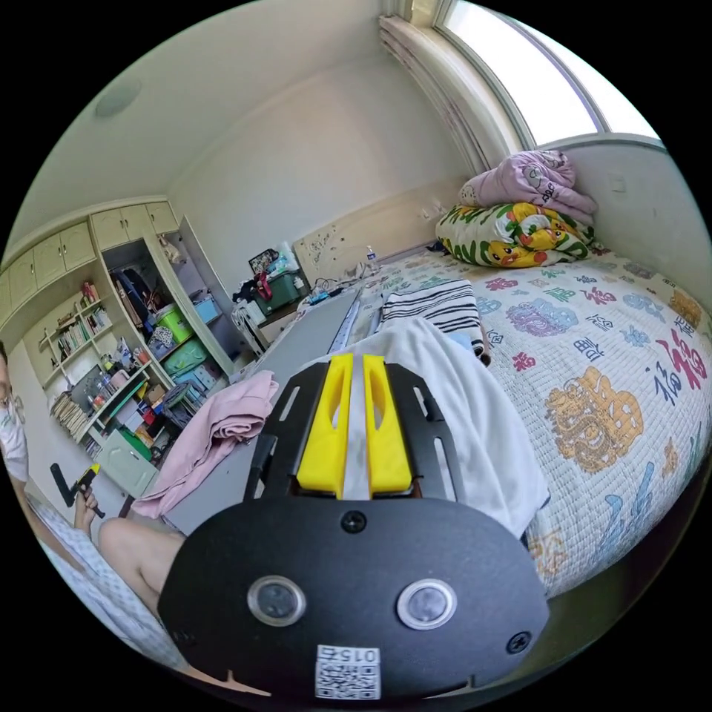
depth to the spot at column 213, row 246	7.8 feet.
true distance the spot at column 213, row 288 to the spot at column 463, row 403	12.2 feet.
the spot at column 236, row 292 depth from viewpoint	7.8 feet.
